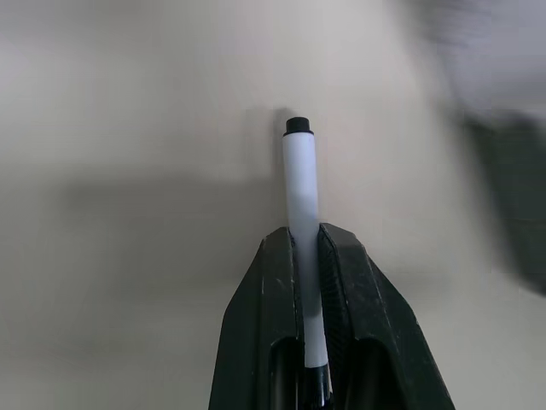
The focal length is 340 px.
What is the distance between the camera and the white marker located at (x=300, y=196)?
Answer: 9.6 cm
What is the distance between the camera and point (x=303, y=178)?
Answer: 9.7 cm
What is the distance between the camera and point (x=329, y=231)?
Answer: 8.9 cm
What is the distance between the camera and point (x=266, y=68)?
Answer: 11.2 cm
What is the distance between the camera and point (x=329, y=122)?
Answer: 11.1 cm
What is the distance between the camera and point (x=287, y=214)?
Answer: 10.3 cm
